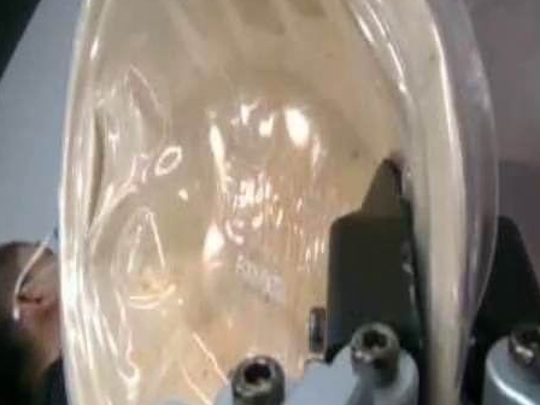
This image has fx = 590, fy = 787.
Is it the bowl at <266, 133> or point <112, 263> that's closer to the camera? bowl at <266, 133>
Given point <80, 386> and point <269, 136>, return the one closer to the camera. point <269, 136>
Camera distance of point <136, 54>? In inches, please. 7.8
What depth does the camera see point <203, 305> at? In inches, please. 7.8
How far from the camera would you say point <78, 168> is? In inches, please. 8.6
Find the distance between point <176, 330> and the camera. In inches, please. 7.8
